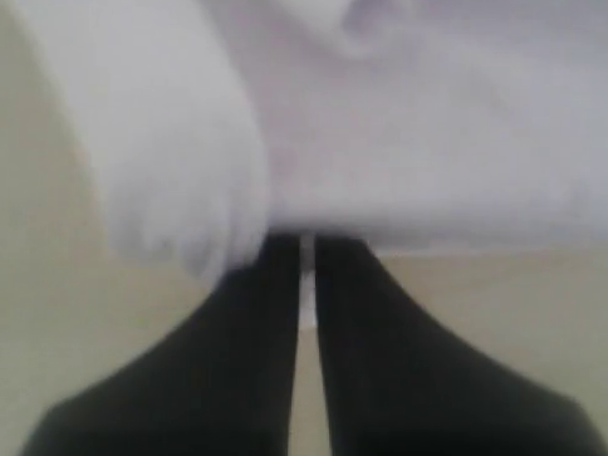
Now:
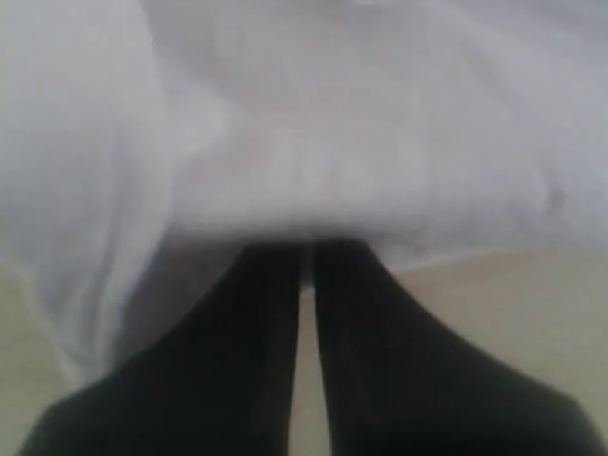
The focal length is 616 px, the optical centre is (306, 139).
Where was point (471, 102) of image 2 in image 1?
[518, 111]
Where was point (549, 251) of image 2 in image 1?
[604, 249]
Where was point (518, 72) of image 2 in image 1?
[564, 81]
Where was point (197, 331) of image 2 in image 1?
on the gripper
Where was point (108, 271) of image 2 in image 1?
[203, 267]
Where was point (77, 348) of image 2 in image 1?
hidden
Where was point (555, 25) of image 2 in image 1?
[602, 34]
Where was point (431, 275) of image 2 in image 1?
[486, 271]
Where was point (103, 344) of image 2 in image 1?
hidden
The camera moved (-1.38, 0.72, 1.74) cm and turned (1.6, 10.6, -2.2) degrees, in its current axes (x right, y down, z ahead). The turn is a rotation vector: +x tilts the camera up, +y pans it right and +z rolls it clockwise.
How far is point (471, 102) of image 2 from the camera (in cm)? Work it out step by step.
Match in image 1: (518, 111)
Lens distortion: small
With the camera's turn undone = (518, 111) rotated by (-1.6, -10.6, 2.2) degrees = (397, 135)
Parallax in x = 397 − 471 = -74 px
Pixels from centre = 397 − 306 = 91 px
Depth = (focal length × move right − pixels from centre × move ahead) / parallax = (616 × (-1.38) − 91 × 1.74) / (-74) = (-850.08 − 158.34) / (-74) = -1008.42 / (-74) = 13.6 cm
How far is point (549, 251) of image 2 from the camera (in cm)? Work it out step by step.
Match in image 1: (604, 249)
Lens distortion: small
With the camera's turn undone = (604, 249) rotated by (-1.6, -10.6, 2.2) degrees = (470, 267)
Parallax in x = 470 − 549 = -79 px
Pixels from centre = 470 − 306 = 164 px
Depth = (focal length × move right − pixels from centre × move ahead) / parallax = (616 × (-1.38) − 164 × 1.74) / (-79) = (-850.08 − 285.36) / (-79) = -1135.44 / (-79) = 14.4 cm
